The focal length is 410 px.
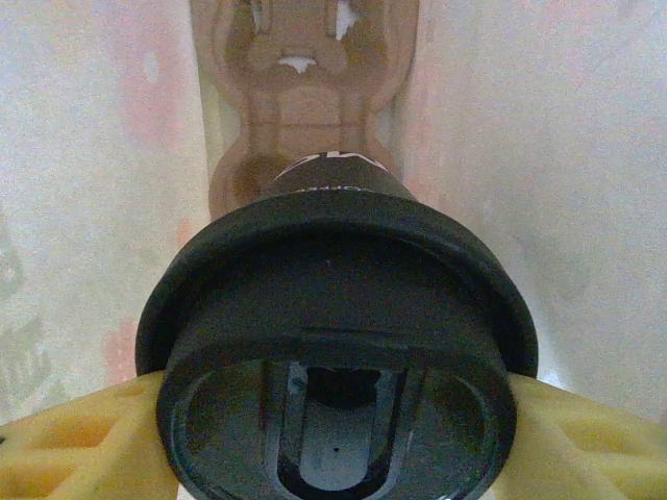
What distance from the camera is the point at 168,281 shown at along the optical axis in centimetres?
7.8

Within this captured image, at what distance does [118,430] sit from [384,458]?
0.160ft

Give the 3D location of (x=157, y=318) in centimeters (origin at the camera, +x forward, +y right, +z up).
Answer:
(8.2, -3.5, -1.4)

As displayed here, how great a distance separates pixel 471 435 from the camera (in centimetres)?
7.8

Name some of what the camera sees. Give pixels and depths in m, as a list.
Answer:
- coffee (339, 282): 0.069 m
- black lid (344, 407): 0.075 m

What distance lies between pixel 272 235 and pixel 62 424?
0.163 ft

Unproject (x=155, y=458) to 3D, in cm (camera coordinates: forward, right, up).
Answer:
(7.7, -3.3, -4.0)

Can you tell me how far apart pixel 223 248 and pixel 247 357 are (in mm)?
21

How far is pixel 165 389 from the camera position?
0.069m

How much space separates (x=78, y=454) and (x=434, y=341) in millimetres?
56

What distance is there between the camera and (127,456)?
0.067 meters

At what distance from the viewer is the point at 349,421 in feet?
0.251

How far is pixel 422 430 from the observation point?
0.078 meters

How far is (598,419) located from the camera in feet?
0.234

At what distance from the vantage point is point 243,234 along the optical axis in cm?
7.4
